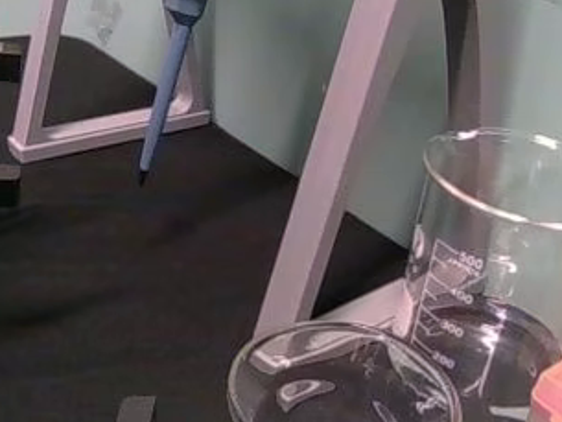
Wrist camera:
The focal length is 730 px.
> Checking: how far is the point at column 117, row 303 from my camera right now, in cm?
Approx. 39.4 cm.
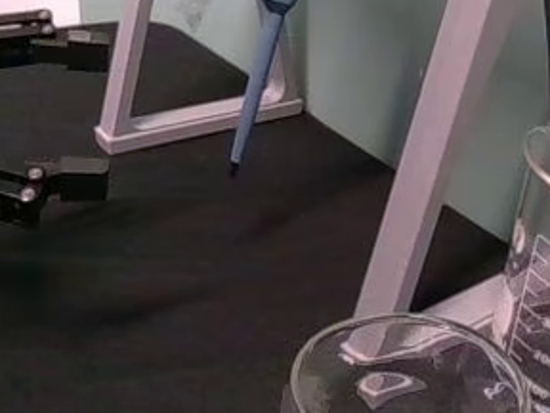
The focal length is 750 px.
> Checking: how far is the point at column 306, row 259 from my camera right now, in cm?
Approx. 43.9 cm.
